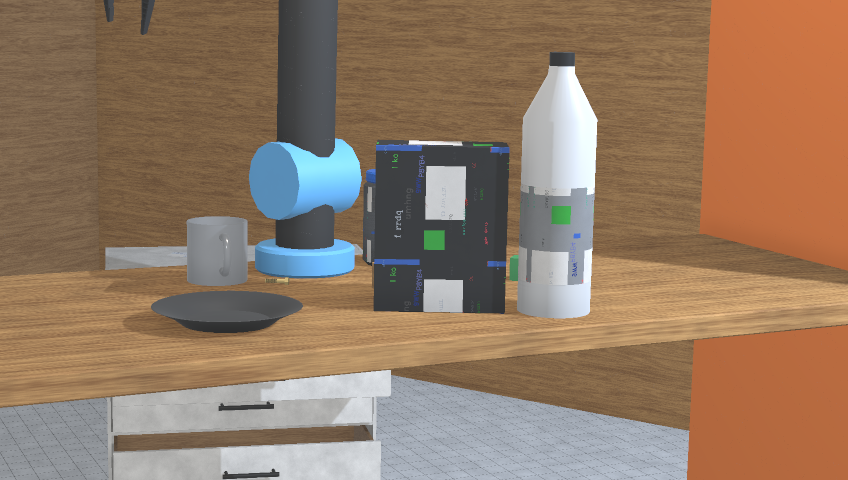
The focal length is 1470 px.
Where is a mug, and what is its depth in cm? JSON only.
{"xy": [216, 251], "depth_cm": 188.0}
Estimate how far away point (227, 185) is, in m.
5.253
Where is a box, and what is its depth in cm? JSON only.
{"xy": [441, 226], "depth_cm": 173.8}
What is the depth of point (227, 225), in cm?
187.8
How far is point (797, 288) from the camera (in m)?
1.950
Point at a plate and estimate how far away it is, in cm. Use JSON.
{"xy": [226, 310], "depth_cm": 172.4}
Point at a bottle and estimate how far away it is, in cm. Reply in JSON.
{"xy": [557, 196], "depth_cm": 171.3}
